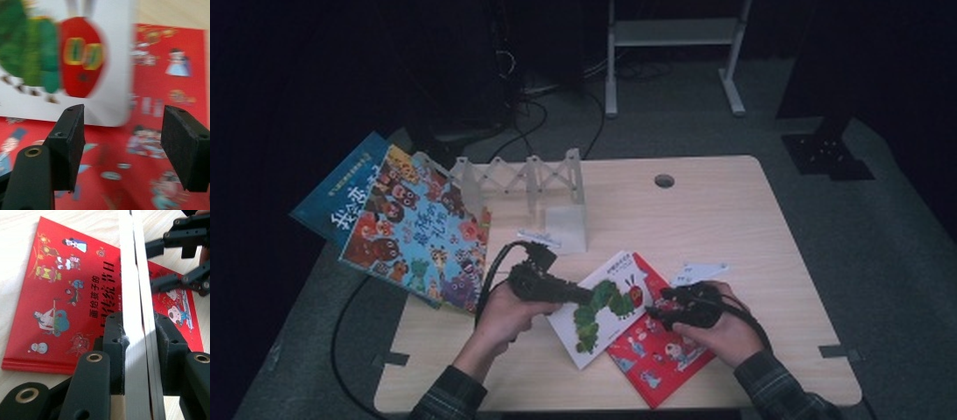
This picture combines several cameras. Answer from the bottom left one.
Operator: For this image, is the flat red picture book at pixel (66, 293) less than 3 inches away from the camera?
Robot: no
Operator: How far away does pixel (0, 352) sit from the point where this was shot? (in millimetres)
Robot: 166 millimetres
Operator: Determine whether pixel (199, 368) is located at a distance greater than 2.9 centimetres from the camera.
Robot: yes
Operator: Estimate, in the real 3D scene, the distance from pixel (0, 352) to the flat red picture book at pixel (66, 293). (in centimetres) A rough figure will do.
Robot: 8 centimetres
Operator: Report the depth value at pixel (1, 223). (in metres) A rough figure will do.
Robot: 0.21 metres
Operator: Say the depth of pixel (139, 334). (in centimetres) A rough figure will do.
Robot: 9 centimetres
